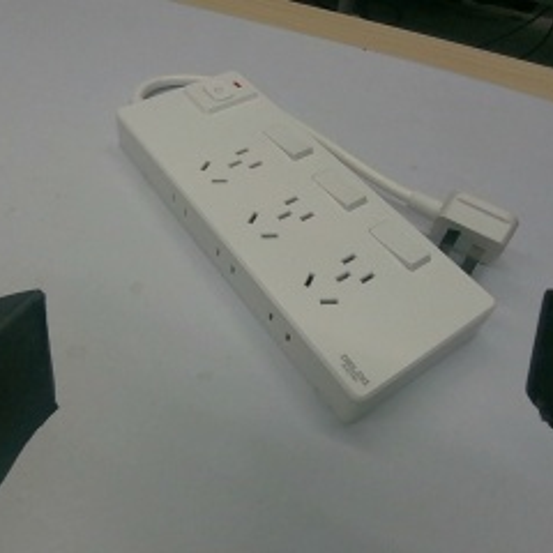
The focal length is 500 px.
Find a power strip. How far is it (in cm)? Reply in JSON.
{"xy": [365, 305], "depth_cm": 21.8}
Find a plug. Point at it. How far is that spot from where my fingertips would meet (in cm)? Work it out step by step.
Where the fingertips would meet: pixel (280, 305), depth: about 11.2 cm
Plug: pixel (473, 226), depth: about 24.2 cm
Ahead = object depth - fingertip depth = 24.2 - 11.2 = 13.0 cm
Right of the fingertips: about 10.4 cm
Down from the fingertips: about -3.0 cm
Straight-line distance = sqrt(ahead^2 + right^2 + down^2) = sqrt(13.0^2 + 10.4^2 + (-3.0)^2) = 16.9 cm
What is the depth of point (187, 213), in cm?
25.9
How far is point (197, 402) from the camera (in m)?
0.21
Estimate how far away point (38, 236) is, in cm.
26.2
